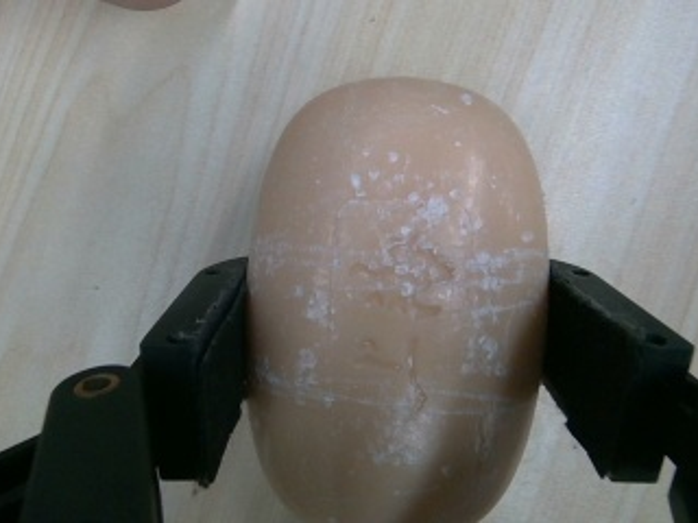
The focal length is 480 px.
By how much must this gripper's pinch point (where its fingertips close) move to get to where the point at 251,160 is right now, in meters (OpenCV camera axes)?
(-0.036, -0.035, 0.015)

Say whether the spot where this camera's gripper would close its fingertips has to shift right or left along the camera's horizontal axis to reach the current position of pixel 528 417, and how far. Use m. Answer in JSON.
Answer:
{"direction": "right", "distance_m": 0.023}

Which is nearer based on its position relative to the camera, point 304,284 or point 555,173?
point 304,284

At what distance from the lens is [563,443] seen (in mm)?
129

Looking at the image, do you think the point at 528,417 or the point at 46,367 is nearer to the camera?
the point at 528,417

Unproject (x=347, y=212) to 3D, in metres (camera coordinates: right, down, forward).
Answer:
(0.000, -0.008, 0.076)

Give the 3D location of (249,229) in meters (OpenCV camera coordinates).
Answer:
(-0.027, -0.009, 0.129)

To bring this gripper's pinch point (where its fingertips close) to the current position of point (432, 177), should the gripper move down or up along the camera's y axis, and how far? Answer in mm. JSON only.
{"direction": "up", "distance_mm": 21}

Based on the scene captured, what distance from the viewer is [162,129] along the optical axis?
0.128m

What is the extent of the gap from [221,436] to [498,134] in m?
0.068

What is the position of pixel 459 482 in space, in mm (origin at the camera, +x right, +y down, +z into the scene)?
(18, 36, 76)

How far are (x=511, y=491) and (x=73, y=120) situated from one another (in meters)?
0.158

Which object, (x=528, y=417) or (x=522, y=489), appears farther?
(x=522, y=489)

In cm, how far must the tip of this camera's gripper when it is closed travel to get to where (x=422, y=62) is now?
6.3

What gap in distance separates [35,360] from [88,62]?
8.4 cm

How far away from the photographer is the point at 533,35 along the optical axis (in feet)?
0.414

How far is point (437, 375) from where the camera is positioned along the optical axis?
7.4cm

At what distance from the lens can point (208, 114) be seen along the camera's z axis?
0.128 m

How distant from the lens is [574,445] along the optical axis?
129 mm

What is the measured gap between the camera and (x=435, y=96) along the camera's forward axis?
0.082 metres

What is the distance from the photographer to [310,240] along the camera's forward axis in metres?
0.077

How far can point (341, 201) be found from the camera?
0.249ft

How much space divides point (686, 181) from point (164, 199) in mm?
141

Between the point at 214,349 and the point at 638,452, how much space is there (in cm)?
6.5

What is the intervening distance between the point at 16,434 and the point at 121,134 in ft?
0.292
